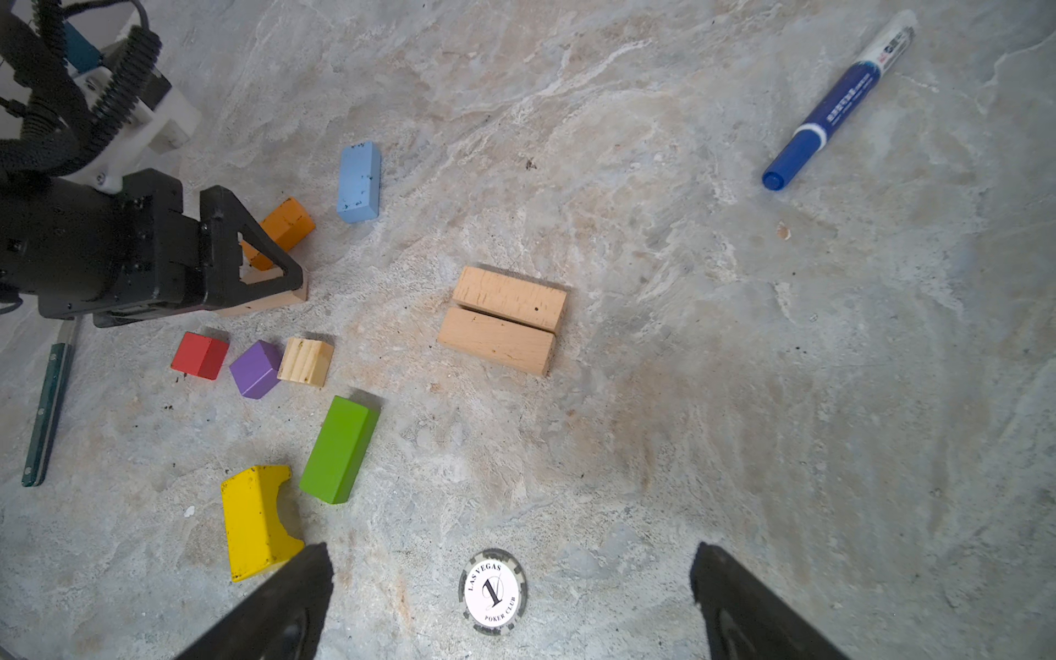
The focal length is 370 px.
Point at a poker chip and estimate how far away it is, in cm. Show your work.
Position in the image: (493, 585)
Edge pixels: (458, 591), (527, 591)
Size in pixels = 527 - 458 = 69 px
Real size ≈ 4.0 cm
Distance = focal length · real size / size in pixels = 370 · 4.0 / 69 = 21.4 cm
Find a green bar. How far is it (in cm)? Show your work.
Position in the image: (339, 450)
Edge pixels: (316, 443), (362, 460)
Size in pixels = √((362 - 316)² + (460 - 443)²) = 49 px
Real size ≈ 3.2 cm
Distance = focal length · real size / size in pixels = 370 · 3.2 / 49 = 24.2 cm
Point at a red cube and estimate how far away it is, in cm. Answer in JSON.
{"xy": [203, 351], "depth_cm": 29.1}
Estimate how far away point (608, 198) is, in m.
0.264
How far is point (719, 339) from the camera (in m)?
0.223
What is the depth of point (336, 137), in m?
0.341
